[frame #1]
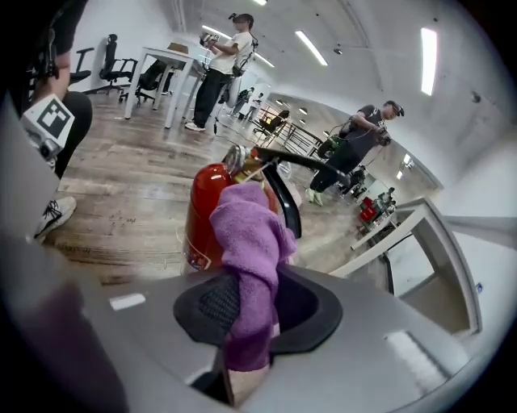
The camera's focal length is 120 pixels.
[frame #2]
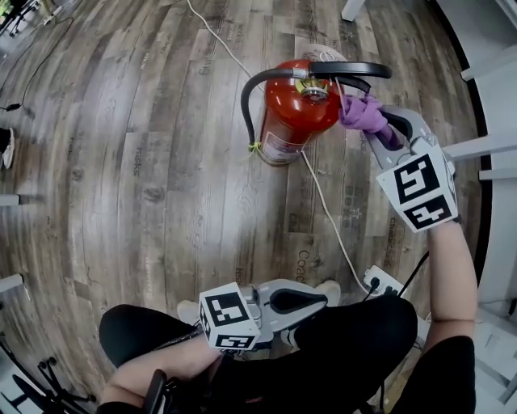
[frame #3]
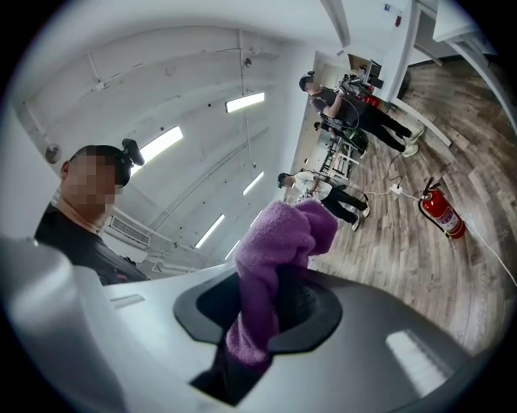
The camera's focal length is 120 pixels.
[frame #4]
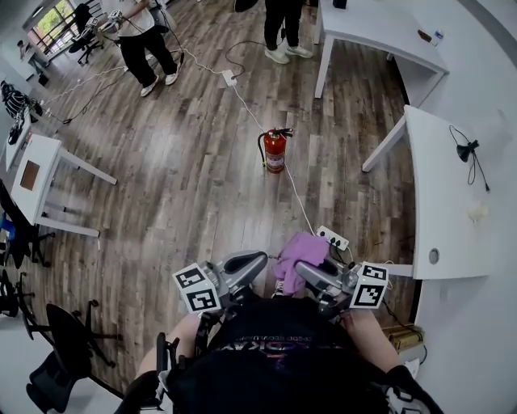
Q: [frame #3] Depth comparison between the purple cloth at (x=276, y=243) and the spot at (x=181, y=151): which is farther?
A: The spot at (x=181, y=151).
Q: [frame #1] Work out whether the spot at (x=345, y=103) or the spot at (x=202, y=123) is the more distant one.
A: The spot at (x=345, y=103).
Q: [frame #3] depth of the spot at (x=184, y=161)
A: Approx. 2.33 m.
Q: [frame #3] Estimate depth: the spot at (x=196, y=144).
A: Approx. 2.36 m.
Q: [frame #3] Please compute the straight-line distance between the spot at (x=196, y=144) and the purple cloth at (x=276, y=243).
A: Approx. 2.98 m.
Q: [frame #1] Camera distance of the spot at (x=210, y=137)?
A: Approx. 1.38 m.
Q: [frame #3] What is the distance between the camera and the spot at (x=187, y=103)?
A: Approx. 1.66 m.
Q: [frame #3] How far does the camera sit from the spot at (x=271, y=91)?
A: Approx. 3.04 m.
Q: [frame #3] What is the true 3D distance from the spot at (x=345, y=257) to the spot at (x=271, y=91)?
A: Approx. 4.69 m.
